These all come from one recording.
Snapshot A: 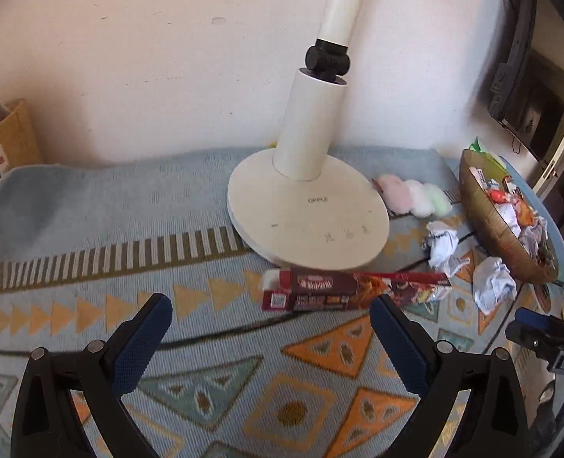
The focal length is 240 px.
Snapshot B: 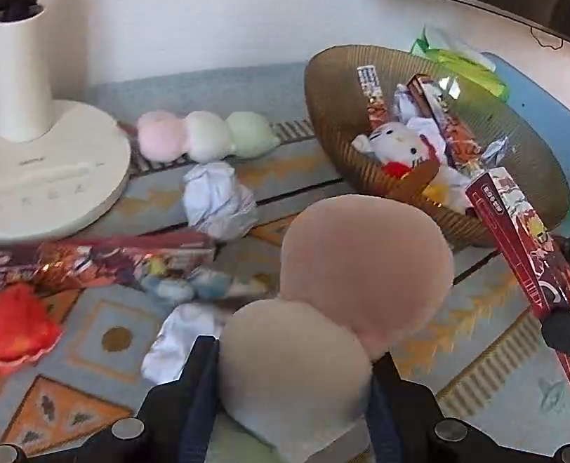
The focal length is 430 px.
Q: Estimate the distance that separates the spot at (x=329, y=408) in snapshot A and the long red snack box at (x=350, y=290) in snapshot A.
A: 8.4 centimeters.
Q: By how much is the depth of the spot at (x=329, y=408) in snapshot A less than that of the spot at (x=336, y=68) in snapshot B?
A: 27.7 centimeters.
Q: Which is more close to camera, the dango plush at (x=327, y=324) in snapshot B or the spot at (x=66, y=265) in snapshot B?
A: The dango plush at (x=327, y=324) in snapshot B.
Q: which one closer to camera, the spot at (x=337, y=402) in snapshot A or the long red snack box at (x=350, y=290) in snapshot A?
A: The spot at (x=337, y=402) in snapshot A.
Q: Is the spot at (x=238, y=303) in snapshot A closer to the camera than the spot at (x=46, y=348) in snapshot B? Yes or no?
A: Yes.
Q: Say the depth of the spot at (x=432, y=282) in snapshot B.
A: 10.4 centimeters.
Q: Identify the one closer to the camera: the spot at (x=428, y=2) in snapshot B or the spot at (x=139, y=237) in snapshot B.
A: The spot at (x=139, y=237) in snapshot B.
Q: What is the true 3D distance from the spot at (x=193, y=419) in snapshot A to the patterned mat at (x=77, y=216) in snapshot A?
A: 19.8 centimeters.
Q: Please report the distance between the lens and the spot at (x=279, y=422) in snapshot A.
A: 11.1 centimeters.
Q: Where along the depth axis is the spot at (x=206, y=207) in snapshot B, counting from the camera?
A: 27.5 centimeters.
